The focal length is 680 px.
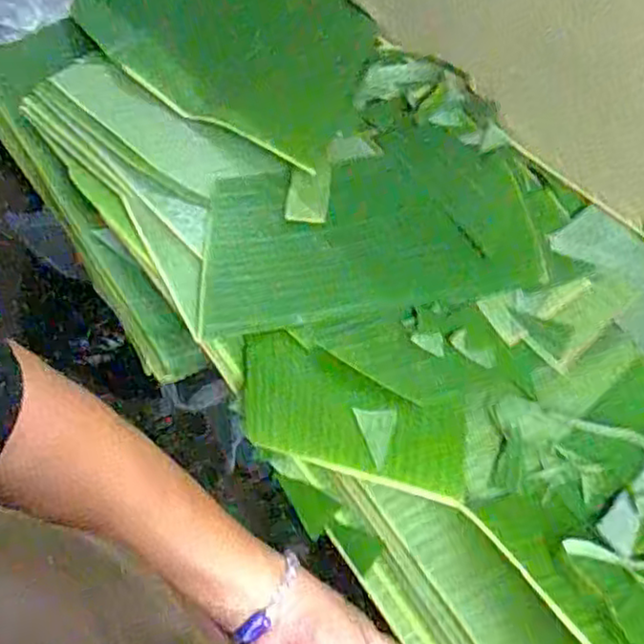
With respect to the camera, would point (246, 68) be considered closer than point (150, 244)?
No

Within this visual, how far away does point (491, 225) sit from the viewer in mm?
628

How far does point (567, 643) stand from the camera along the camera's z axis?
481 millimetres

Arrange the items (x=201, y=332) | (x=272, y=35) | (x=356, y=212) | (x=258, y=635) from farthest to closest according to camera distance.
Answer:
1. (x=272, y=35)
2. (x=356, y=212)
3. (x=201, y=332)
4. (x=258, y=635)

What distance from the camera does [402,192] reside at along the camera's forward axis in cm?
62.4

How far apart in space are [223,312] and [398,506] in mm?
210

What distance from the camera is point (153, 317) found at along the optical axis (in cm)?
58.2

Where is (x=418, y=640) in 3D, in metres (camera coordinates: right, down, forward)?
(0.072, 0.239, 0.506)

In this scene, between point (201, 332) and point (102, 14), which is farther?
point (102, 14)

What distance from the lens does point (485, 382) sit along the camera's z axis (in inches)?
22.27

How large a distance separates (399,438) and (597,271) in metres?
0.257

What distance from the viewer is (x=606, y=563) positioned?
49.4cm

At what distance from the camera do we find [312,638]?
45.3cm

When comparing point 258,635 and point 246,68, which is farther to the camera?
point 246,68

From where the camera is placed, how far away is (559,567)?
0.472 meters

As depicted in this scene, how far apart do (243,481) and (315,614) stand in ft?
0.485

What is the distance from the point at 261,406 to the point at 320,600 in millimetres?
162

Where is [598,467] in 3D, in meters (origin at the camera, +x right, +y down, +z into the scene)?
(0.223, 0.117, 0.544)

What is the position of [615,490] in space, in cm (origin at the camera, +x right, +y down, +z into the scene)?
(23.3, 13.4, 53.5)

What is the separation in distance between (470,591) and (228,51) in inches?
25.80

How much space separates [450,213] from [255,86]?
36.4cm

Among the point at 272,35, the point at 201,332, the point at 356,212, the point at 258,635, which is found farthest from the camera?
the point at 272,35

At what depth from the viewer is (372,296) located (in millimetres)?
570
